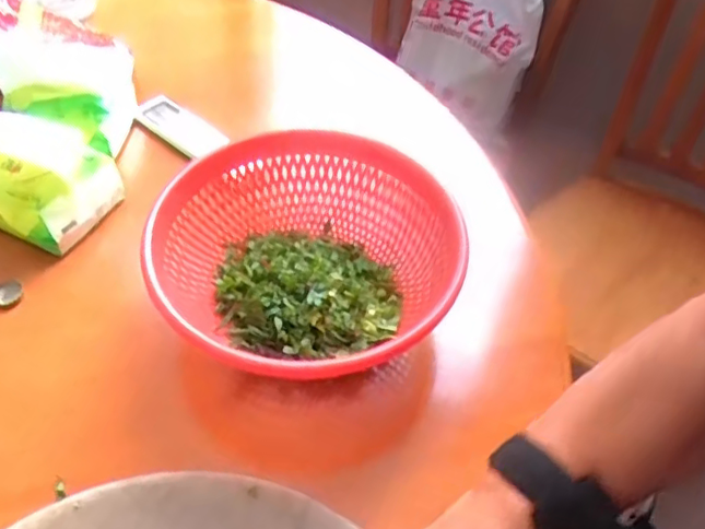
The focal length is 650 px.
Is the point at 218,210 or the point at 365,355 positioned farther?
the point at 218,210

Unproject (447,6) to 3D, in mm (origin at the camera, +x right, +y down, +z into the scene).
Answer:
(185, -502, 1254)

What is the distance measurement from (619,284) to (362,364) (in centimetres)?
78.2

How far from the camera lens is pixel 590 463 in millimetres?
292

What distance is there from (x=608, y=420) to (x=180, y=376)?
383 millimetres

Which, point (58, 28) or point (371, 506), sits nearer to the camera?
point (371, 506)

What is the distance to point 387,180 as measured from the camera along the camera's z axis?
2.023ft

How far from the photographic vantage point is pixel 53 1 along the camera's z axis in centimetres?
82.1

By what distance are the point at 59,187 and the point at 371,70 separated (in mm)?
488

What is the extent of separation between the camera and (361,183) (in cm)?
63.4

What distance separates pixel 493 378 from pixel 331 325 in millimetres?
152

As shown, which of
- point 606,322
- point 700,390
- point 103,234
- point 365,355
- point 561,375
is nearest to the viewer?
point 700,390

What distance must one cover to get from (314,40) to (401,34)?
365 mm

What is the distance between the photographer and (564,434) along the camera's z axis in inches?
11.80

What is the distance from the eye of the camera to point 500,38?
44.89 inches

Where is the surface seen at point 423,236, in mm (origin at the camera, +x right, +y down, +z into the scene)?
(65, -25, 590)

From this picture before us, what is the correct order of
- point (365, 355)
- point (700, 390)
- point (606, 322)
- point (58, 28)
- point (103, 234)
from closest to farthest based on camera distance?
1. point (700, 390)
2. point (365, 355)
3. point (103, 234)
4. point (58, 28)
5. point (606, 322)

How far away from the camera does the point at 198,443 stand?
0.558 metres

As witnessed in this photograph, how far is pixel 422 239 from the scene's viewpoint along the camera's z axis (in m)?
0.591

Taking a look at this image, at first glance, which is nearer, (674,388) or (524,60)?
(674,388)

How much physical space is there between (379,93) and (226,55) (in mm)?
346

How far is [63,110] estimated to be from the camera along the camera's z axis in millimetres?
681

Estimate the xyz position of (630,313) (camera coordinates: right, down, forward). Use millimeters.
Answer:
(461, 81, 1072)
